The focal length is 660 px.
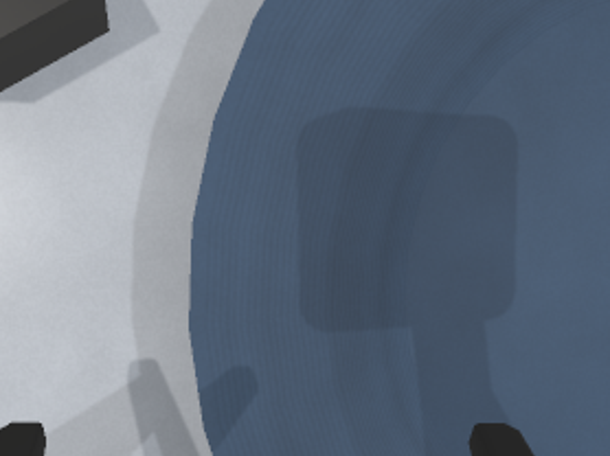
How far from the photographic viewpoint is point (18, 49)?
0.117 m

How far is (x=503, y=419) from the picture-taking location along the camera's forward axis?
0.162m

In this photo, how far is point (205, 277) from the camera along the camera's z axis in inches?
5.12

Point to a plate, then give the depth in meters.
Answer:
(593, 242), 0.167 meters

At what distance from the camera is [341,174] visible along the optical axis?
0.143 metres
